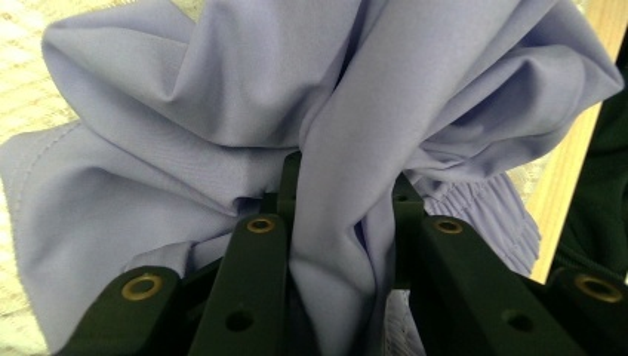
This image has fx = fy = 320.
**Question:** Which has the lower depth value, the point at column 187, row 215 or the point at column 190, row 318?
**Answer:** the point at column 190, row 318

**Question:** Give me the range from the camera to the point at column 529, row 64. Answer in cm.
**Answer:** 8.7 cm

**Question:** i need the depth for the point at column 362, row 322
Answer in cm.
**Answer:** 7.9 cm

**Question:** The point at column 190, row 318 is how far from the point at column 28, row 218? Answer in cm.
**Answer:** 6.4 cm

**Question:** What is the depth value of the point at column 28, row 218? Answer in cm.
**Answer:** 8.9 cm

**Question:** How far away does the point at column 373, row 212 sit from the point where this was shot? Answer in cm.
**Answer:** 7.8 cm

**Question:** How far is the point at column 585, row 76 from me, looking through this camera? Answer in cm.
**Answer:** 8.9 cm

